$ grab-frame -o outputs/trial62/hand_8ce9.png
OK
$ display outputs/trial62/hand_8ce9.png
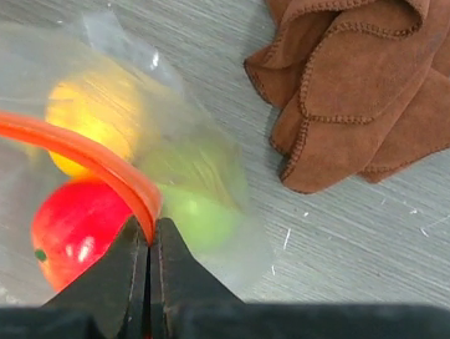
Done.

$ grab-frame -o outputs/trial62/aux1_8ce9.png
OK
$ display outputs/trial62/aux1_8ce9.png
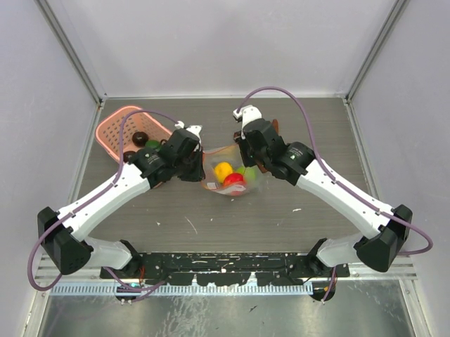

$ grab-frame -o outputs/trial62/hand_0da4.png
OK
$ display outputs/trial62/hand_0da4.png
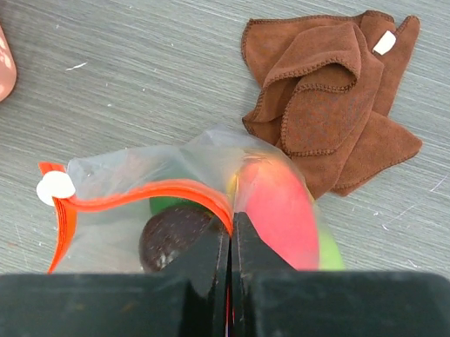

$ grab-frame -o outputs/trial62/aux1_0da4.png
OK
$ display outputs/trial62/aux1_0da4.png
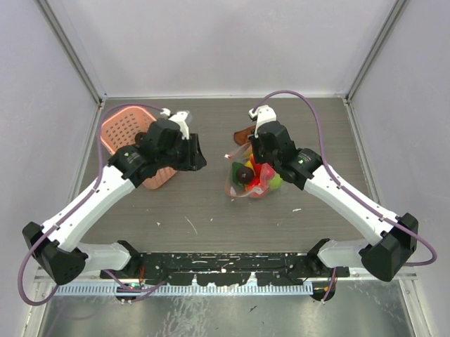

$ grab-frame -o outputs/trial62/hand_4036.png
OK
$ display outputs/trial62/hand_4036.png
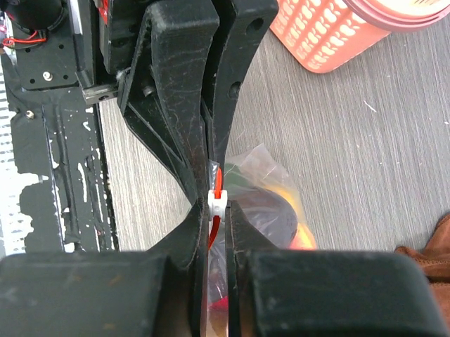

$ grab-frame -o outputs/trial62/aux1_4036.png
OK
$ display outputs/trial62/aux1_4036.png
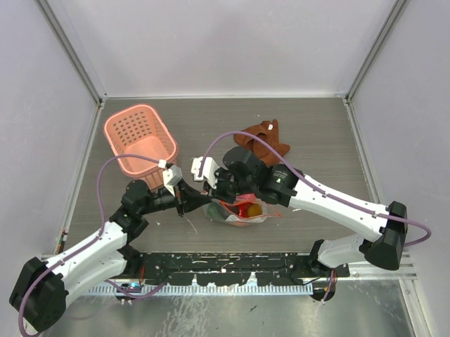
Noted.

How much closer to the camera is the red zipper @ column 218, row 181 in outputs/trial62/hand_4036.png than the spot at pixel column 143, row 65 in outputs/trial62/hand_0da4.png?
26.0 cm.
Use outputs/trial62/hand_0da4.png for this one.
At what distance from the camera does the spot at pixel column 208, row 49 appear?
40.3 cm.
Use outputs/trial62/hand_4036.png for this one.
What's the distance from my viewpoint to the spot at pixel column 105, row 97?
15.8 cm.
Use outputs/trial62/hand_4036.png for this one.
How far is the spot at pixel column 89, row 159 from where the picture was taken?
35.3 cm.
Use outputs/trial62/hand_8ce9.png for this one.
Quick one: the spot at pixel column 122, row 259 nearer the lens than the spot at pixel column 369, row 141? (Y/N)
Y.
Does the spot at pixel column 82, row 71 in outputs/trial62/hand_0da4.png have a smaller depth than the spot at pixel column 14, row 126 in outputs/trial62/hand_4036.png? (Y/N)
N.
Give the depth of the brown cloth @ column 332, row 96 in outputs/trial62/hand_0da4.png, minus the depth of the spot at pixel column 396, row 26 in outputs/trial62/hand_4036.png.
11.4 cm.
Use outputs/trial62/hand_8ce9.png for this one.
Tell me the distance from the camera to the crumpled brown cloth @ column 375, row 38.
35.1 cm.
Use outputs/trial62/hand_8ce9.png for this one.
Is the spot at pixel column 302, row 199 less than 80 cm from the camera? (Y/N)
Y.
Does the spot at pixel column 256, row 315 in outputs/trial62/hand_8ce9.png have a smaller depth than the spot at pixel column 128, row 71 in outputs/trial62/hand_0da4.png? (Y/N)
Y.
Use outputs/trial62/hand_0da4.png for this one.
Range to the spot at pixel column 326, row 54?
32.1 cm.
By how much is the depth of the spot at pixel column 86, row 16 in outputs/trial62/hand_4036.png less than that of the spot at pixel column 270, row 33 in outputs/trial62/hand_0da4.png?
29.4 cm.
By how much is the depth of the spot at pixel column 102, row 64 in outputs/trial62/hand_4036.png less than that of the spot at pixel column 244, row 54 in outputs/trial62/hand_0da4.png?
25.5 cm.
